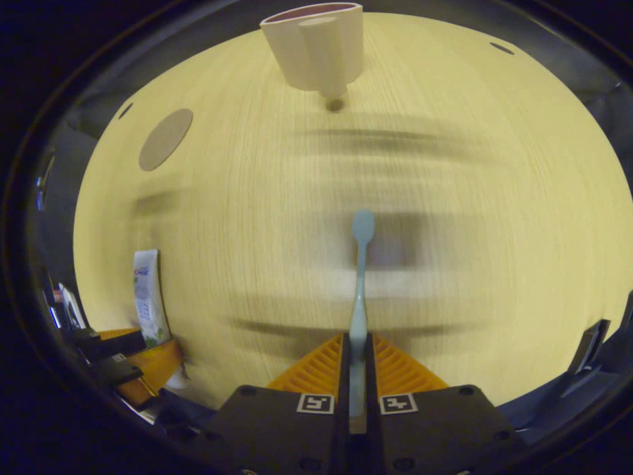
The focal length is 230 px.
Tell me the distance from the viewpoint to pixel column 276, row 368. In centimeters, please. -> 14.3
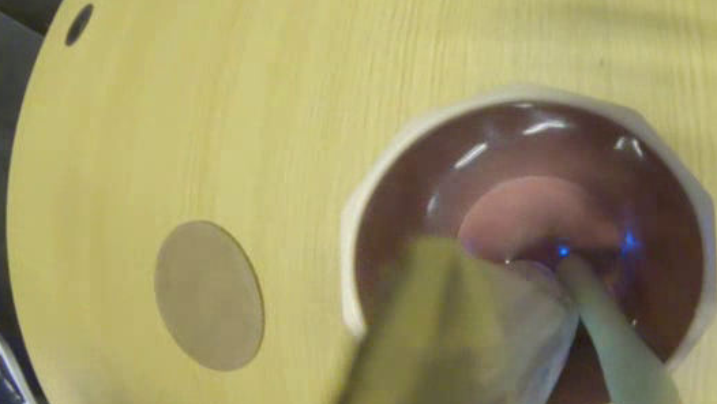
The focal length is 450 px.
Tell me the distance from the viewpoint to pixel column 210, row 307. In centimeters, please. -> 24.9
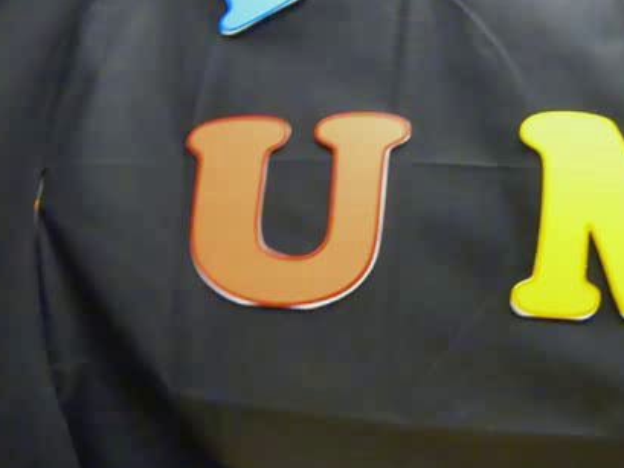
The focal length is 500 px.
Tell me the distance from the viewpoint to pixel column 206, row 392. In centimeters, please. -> 67.4
